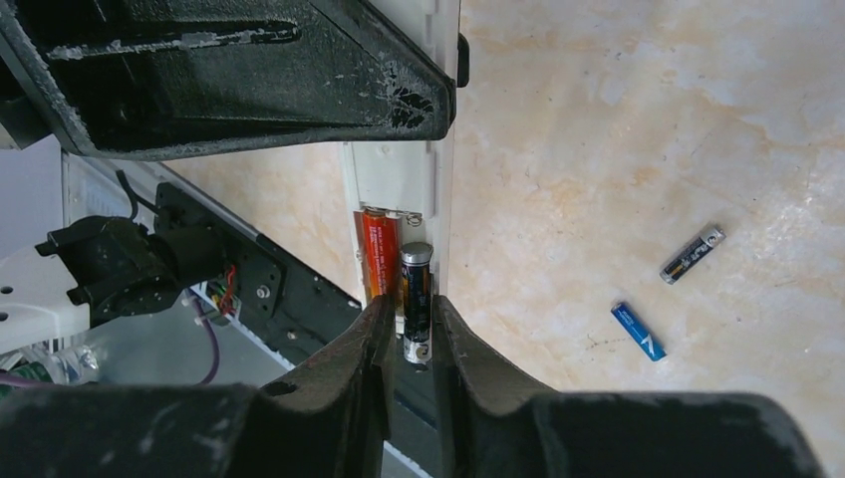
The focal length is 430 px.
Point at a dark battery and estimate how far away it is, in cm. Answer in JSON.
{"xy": [705, 241], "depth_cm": 25.1}
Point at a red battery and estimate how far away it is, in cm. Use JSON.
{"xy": [380, 226], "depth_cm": 12.8}
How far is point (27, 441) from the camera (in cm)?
3.1
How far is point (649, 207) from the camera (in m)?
0.27
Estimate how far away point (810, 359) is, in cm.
24.9
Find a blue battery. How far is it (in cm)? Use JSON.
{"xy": [623, 314], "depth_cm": 28.5}
